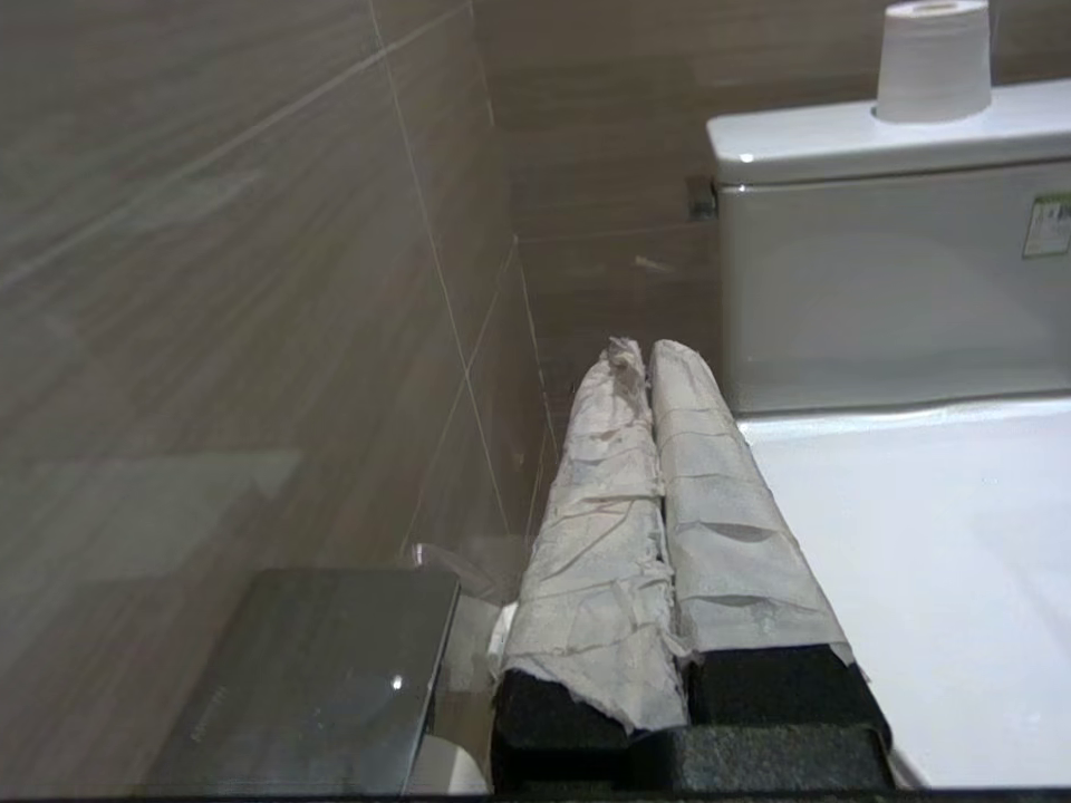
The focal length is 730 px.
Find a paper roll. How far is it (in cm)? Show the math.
Position in the image: (933, 63)
Endpoints: (880, 61), (990, 61)
Size in pixels = 990 - 880 = 110 px
True size: about 9.9 cm
Depth = focal length * true size / size in pixels = 730 * 9.9 / 110 = 65.7 cm
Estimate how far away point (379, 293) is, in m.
0.54
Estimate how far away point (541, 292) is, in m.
1.08
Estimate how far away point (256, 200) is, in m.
0.38
